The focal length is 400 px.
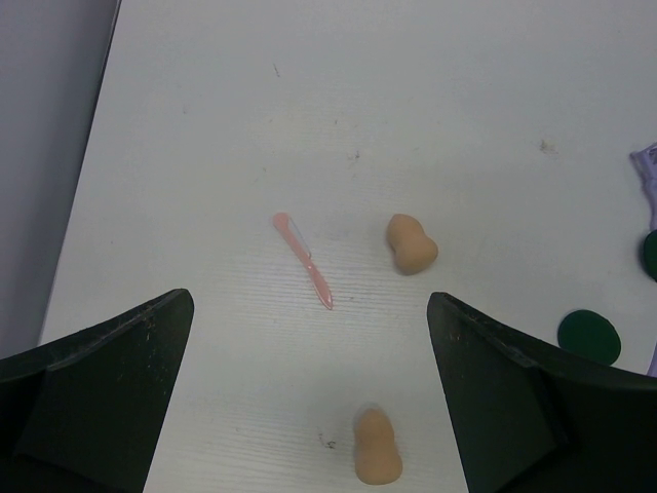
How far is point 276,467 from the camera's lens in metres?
0.346

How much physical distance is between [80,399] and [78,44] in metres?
0.523

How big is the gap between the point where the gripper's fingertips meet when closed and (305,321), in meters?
0.228

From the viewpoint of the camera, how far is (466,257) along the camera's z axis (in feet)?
1.247

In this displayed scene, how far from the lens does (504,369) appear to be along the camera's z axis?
3.47 inches

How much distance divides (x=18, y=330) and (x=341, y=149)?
36.6 cm

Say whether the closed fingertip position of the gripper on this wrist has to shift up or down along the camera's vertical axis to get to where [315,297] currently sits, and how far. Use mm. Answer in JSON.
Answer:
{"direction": "down", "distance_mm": 25}

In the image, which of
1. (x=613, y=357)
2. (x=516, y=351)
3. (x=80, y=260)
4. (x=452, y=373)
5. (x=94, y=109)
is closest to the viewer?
(x=516, y=351)

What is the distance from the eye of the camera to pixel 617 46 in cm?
42.4

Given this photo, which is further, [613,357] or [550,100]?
[550,100]

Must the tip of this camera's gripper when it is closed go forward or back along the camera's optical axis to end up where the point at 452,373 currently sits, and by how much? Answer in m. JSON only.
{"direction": "back", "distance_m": 0.026}

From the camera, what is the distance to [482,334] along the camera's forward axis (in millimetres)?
100

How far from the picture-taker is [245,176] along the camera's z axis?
40.7 cm

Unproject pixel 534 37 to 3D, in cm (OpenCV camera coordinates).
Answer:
(22.8, -23.4, 43.0)

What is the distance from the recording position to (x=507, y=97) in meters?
0.416

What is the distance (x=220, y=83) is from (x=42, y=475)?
428mm

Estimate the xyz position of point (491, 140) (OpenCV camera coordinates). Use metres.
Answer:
(0.170, -0.115, 0.406)

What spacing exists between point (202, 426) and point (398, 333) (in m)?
0.195

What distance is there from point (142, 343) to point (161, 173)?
1.122 ft

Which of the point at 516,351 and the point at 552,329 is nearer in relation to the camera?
the point at 516,351

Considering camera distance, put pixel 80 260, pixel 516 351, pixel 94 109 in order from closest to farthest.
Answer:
pixel 516 351 < pixel 80 260 < pixel 94 109

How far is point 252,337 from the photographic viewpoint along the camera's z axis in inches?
14.61

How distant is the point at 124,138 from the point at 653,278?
0.540m

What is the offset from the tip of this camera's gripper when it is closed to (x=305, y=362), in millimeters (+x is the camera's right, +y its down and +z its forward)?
(-12, 82, 215)

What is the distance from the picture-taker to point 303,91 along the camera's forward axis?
0.426 m

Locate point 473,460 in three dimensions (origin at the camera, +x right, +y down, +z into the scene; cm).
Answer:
(4.0, 5.5, 10.6)

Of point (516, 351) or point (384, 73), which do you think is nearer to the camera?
point (516, 351)
